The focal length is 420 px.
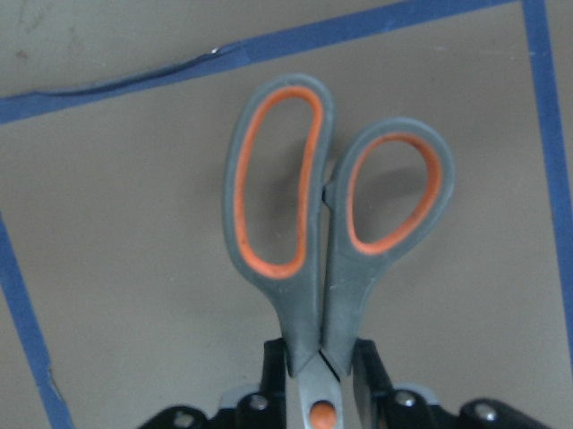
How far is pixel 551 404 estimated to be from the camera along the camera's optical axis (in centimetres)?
19.6

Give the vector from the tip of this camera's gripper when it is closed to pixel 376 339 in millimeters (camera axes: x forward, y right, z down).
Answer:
(27, 28, -2)

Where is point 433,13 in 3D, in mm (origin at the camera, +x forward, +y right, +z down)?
(169, 60, -83)

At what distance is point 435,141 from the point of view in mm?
170

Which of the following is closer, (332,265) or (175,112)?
(332,265)

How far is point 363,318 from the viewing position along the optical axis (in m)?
0.186

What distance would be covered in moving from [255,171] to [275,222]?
23mm

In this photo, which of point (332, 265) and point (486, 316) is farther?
point (486, 316)

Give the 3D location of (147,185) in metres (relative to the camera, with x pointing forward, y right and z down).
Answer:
(0.173, -0.058, -0.013)

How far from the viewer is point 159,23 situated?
16.4cm

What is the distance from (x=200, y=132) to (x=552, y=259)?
165 millimetres

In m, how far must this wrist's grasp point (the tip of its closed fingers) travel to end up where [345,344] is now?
0.019

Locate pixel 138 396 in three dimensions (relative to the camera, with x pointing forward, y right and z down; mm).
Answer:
(185, -67, 80)

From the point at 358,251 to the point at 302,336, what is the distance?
36 mm

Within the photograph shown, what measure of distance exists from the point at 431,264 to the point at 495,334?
0.046 meters

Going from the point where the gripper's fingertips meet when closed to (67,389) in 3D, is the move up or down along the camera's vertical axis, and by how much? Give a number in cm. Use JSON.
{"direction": "down", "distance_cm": 1.9}

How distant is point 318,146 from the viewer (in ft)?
0.534

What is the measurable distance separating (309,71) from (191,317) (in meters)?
0.116

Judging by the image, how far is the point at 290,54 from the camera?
0.553ft

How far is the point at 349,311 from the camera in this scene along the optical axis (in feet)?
0.486

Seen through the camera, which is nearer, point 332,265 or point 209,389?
point 332,265

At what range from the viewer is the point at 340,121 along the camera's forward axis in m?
0.173

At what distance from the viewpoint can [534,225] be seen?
18.4 centimetres

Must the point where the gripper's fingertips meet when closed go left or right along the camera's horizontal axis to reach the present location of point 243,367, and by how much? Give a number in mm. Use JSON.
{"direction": "left", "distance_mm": 32}

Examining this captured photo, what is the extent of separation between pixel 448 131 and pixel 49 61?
6.50 inches
